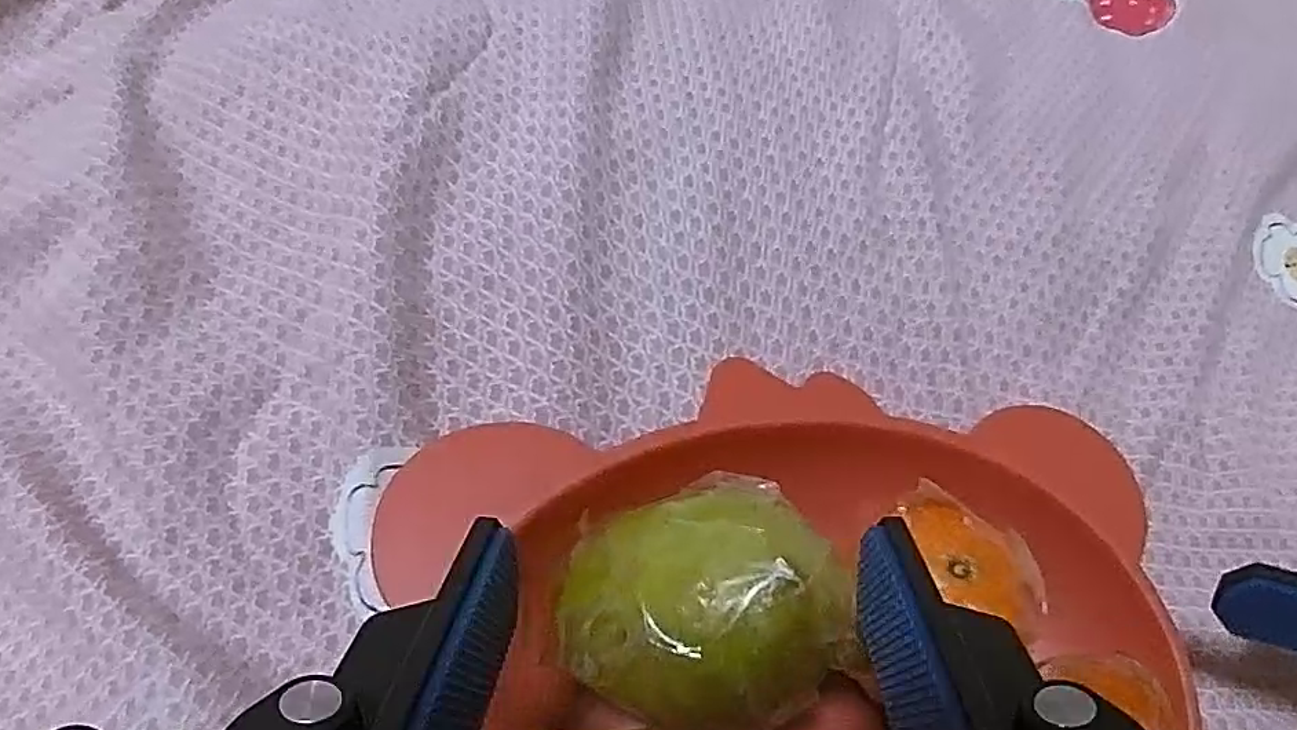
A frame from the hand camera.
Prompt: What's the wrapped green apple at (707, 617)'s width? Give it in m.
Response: The breadth of the wrapped green apple at (707, 617) is about 0.044 m.

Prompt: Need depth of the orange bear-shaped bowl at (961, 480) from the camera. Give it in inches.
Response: Relative to the camera, the orange bear-shaped bowl at (961, 480) sits at a depth of 6.4 in.

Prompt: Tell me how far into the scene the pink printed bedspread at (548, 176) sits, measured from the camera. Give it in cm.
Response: The estimated depth of the pink printed bedspread at (548, 176) from the camera is 19.1 cm.

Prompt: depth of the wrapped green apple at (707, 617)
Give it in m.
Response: Seen from the camera, the wrapped green apple at (707, 617) lies at a depth of 0.125 m.

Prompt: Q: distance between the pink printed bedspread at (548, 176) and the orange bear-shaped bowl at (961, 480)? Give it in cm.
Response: The distance of the pink printed bedspread at (548, 176) from the orange bear-shaped bowl at (961, 480) is about 11.2 cm.

